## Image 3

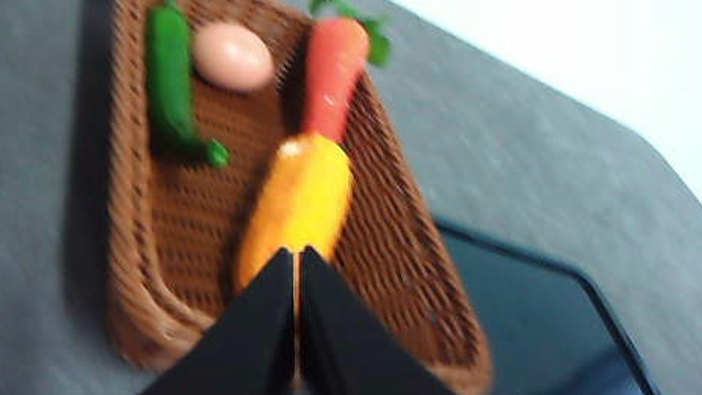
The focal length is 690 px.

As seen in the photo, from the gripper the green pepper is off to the left.
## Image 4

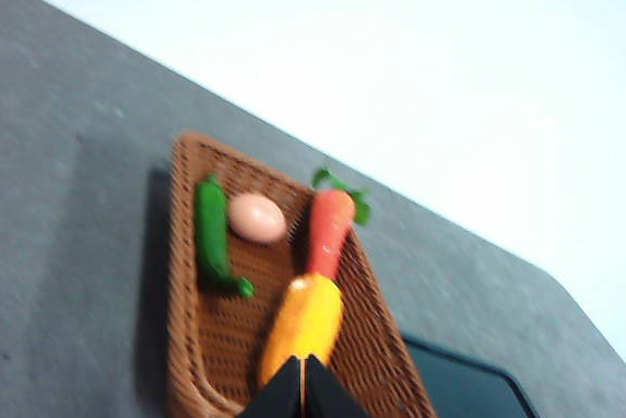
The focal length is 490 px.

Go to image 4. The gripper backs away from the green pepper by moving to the right.
